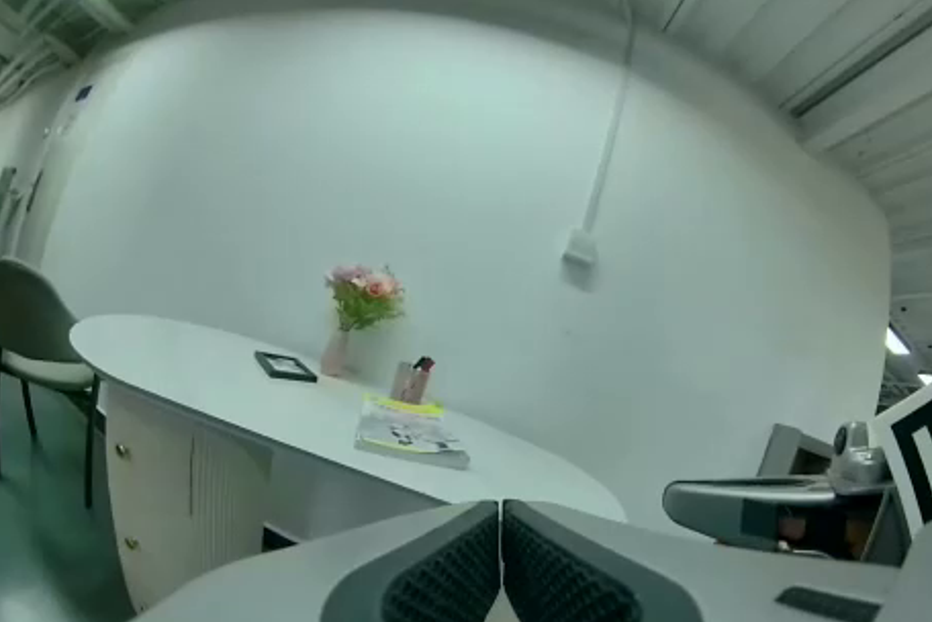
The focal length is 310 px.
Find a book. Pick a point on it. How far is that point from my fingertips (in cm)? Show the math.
Where the fingertips would meet: at (522, 496), depth ≈ 11.0 cm
Book: at (399, 430), depth ≈ 54.2 cm
Forward = object depth - fingertip depth = 54.2 - 11.0 = 43.2 cm
Right of the fingertips ≈ -19.4 cm
Down from the fingertips ≈ 8.7 cm
Straight-line distance = sqrt(forward^2 + right^2 + down^2) = sqrt(43.2^2 + (-19.4)^2 + 8.7^2) = 48.1 cm
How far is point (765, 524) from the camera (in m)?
0.117
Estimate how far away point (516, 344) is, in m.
0.937
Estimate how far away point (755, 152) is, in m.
1.018
